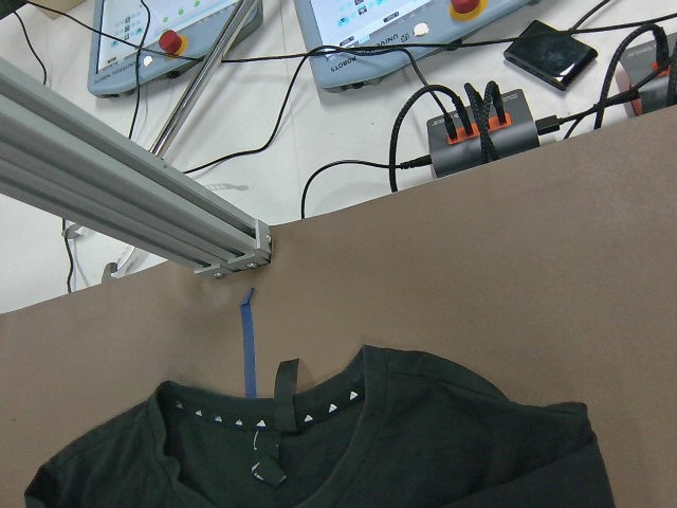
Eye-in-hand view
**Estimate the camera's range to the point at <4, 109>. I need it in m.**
0.210m, roughly.

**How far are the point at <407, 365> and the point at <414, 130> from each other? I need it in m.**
Close to 0.274m.

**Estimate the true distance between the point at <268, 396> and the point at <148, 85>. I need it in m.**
I'd say 0.540m.

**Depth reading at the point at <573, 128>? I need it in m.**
Somewhere near 0.427m.

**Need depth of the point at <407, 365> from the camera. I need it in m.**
About 0.332m from the camera.

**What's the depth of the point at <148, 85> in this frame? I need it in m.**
About 0.715m.

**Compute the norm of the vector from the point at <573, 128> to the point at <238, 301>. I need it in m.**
It comes to 0.326m.

